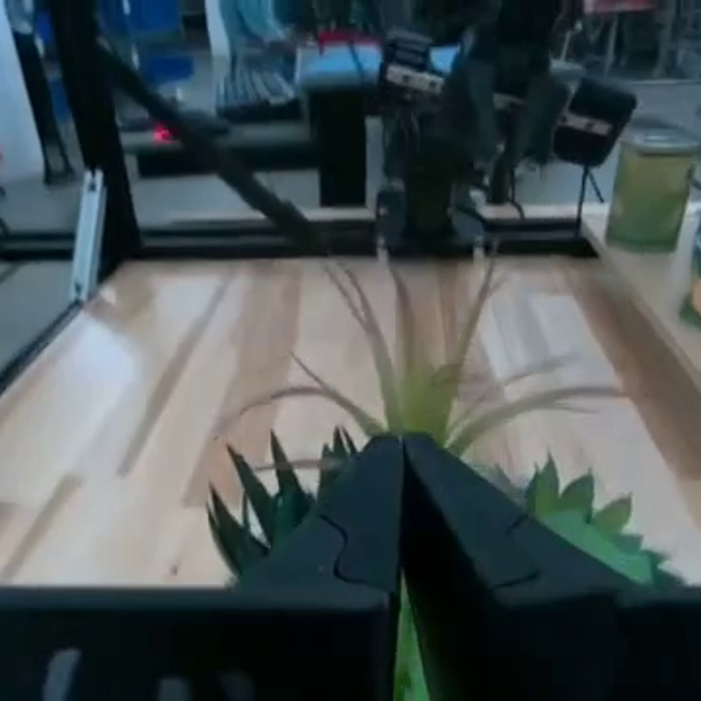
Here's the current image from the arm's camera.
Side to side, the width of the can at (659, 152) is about 2.6 inches.
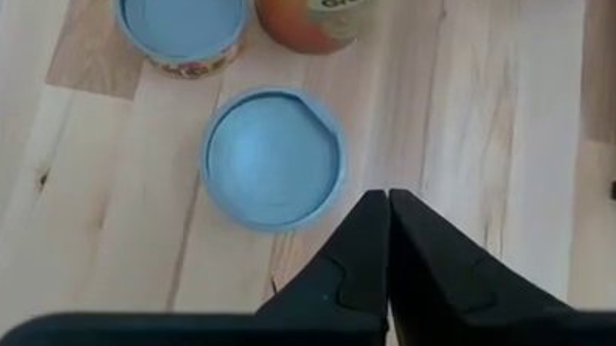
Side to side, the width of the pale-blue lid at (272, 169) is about 2.5 inches.
